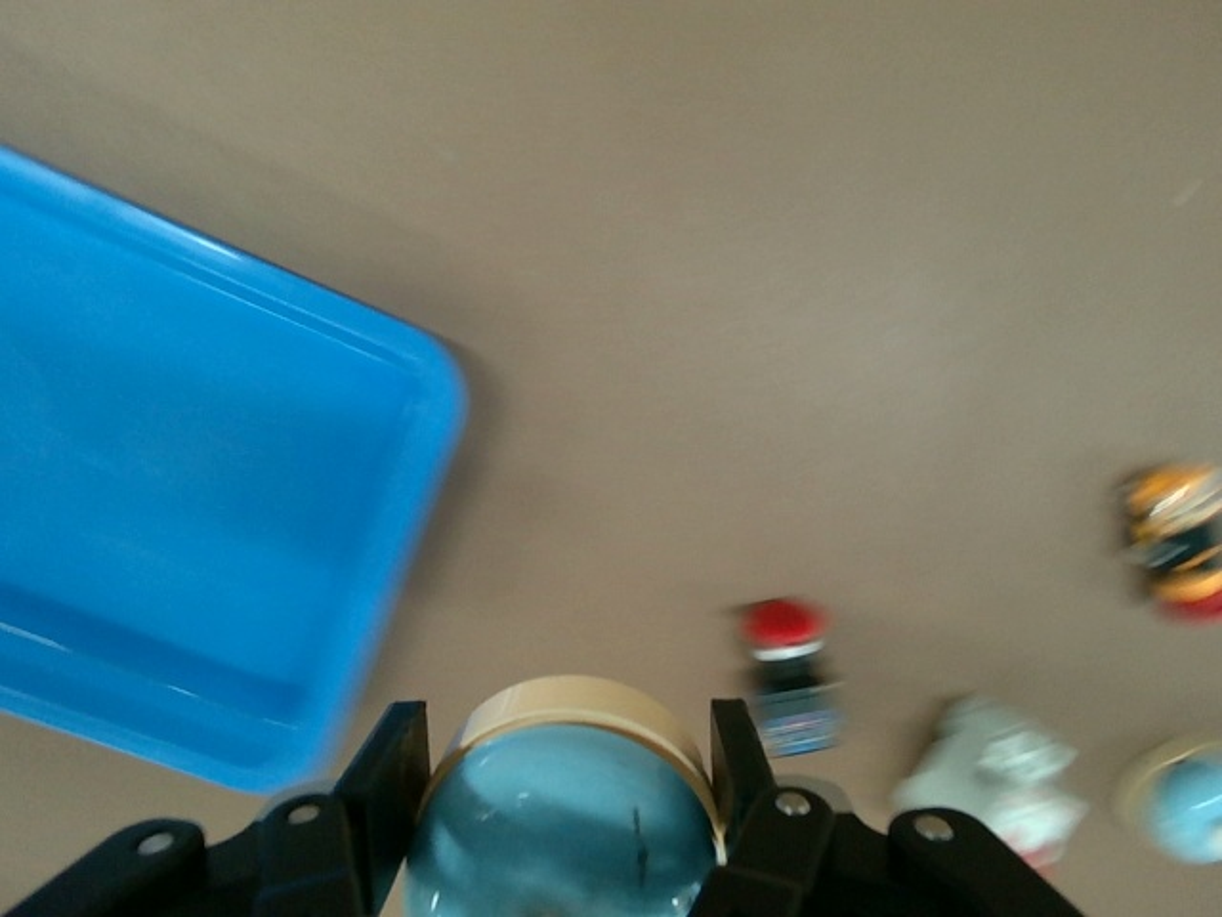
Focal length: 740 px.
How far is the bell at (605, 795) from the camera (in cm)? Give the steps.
Physical size: about 5.2 cm
Endpoints: (424, 795), (711, 795)
Size in the image = 711 - 424 = 287 px
Distance = focal length * physical size / size in the image = 740 * 5.2 / 287 = 13.4 cm
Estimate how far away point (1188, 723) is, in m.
0.434
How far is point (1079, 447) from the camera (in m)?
0.393
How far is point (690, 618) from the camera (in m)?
0.406
